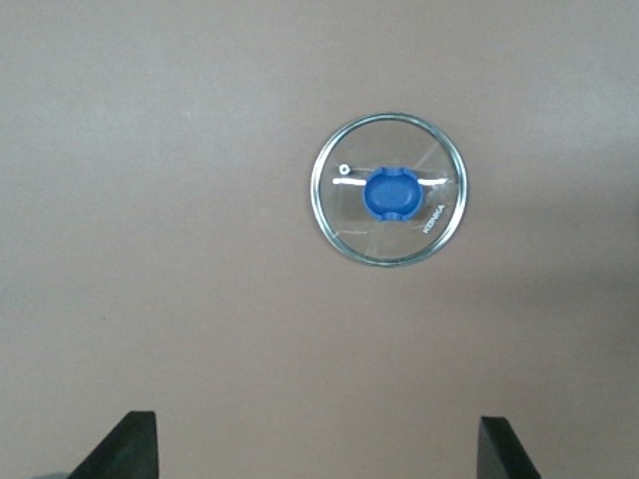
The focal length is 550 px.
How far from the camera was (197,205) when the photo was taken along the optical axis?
625 millimetres

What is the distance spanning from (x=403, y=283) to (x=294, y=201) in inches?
6.16

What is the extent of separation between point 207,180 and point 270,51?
0.158 meters

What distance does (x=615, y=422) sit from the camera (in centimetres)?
63.4

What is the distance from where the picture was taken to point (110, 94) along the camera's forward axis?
61.3 cm

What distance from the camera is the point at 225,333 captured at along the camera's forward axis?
25.43 inches

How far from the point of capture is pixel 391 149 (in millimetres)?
604

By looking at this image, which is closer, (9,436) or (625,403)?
(625,403)

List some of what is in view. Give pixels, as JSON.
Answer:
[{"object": "glass lid", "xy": [386, 191]}]

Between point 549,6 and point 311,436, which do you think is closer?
point 549,6

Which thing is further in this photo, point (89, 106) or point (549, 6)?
point (89, 106)

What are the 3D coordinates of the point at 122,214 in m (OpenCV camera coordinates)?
(-0.222, -0.029, 0.632)

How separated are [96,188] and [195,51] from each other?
0.627 feet

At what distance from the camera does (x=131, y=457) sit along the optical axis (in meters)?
0.138

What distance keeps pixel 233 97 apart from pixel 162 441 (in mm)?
418

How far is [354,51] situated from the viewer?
591 millimetres

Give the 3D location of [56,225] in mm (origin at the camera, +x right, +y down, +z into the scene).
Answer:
(-299, -16, 638)

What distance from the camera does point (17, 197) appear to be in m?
0.636
